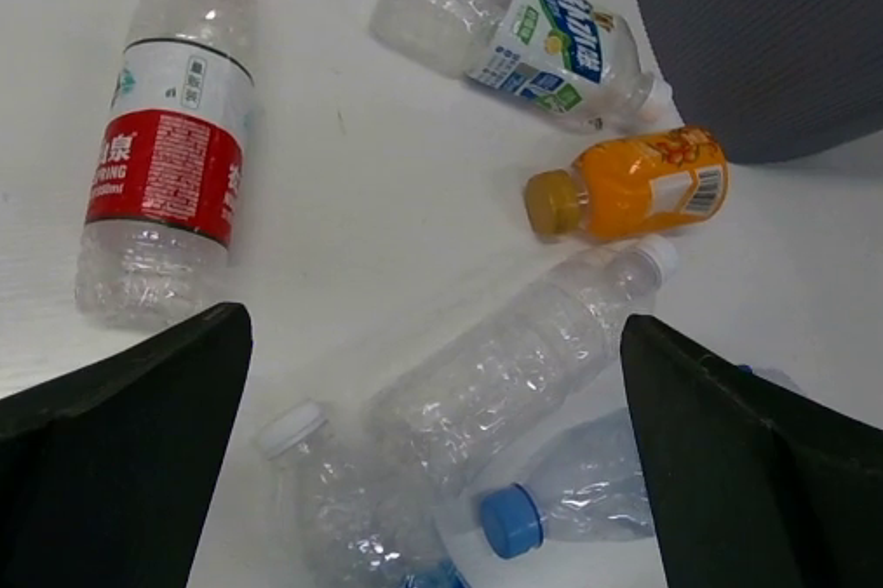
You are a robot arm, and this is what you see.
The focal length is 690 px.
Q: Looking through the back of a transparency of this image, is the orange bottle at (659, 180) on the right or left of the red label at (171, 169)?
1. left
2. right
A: 1.
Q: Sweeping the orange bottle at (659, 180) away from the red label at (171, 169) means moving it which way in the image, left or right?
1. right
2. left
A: 1.
